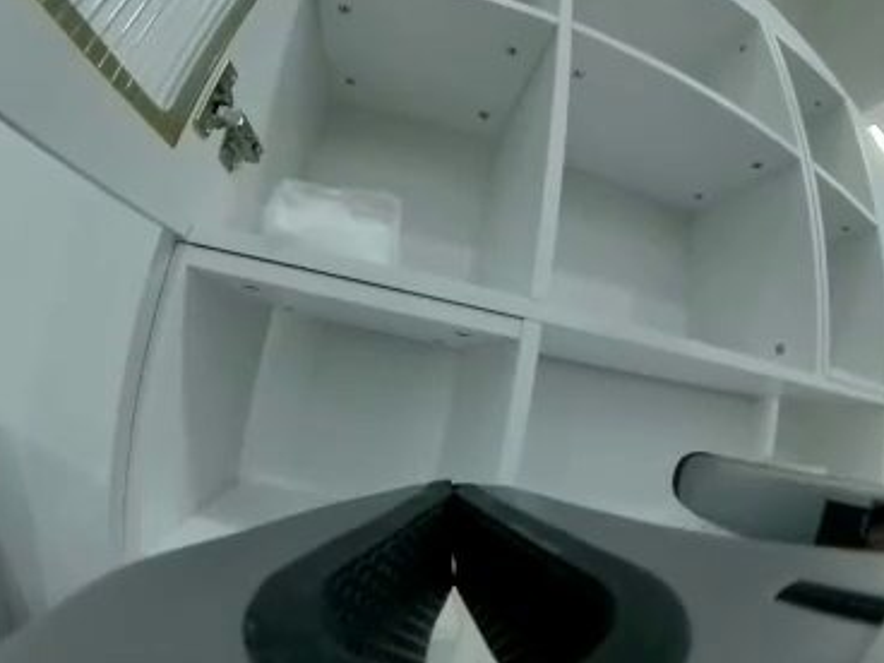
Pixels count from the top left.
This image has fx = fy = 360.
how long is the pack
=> Approximately 10.6 centimeters
